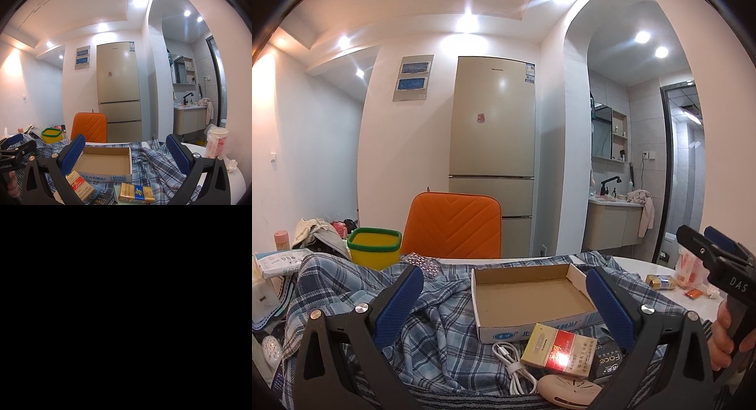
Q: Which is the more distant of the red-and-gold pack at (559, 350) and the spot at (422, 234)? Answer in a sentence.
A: Of the red-and-gold pack at (559, 350) and the spot at (422, 234), the one farther from the camera is the spot at (422, 234).
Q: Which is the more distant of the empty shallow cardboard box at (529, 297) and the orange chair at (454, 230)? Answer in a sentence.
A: Of the empty shallow cardboard box at (529, 297) and the orange chair at (454, 230), the one farther from the camera is the orange chair.
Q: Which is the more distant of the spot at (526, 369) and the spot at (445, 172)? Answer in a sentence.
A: Of the spot at (526, 369) and the spot at (445, 172), the one farther from the camera is the spot at (445, 172).
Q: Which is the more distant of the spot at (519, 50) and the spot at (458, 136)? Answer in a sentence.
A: Of the spot at (519, 50) and the spot at (458, 136), the one farther from the camera is the spot at (519, 50).
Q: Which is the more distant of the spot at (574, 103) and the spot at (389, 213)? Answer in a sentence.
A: Of the spot at (574, 103) and the spot at (389, 213), the one farther from the camera is the spot at (389, 213).
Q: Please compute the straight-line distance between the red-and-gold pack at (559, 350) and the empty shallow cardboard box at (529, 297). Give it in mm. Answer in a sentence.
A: Taking depth into account, the red-and-gold pack at (559, 350) and the empty shallow cardboard box at (529, 297) are 188 millimeters apart.
